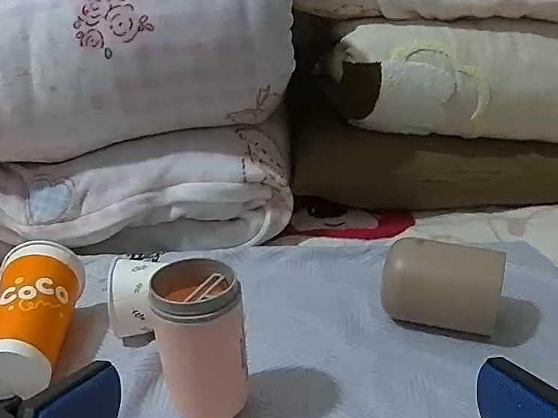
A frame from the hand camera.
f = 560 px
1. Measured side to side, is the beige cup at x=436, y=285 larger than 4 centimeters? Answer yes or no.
Yes
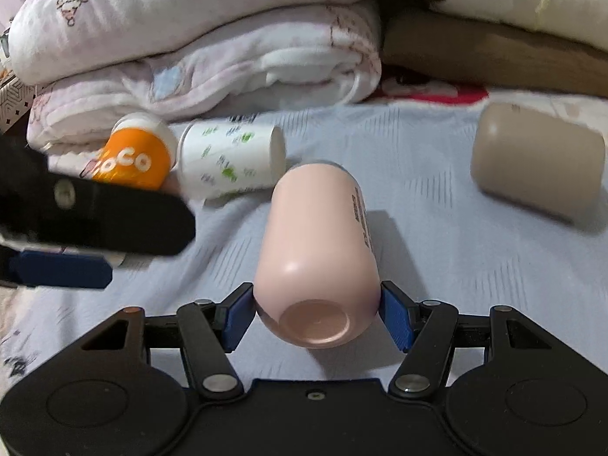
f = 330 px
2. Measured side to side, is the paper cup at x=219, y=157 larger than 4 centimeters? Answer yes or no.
Yes
